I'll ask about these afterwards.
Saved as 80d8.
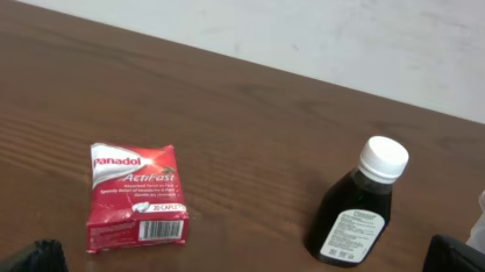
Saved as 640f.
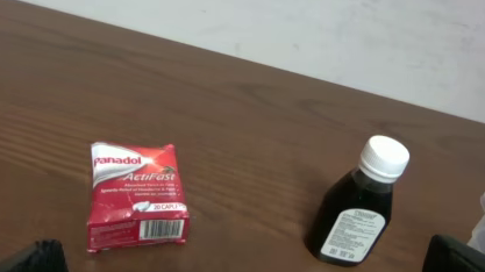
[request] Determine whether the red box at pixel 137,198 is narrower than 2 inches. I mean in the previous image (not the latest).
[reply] no
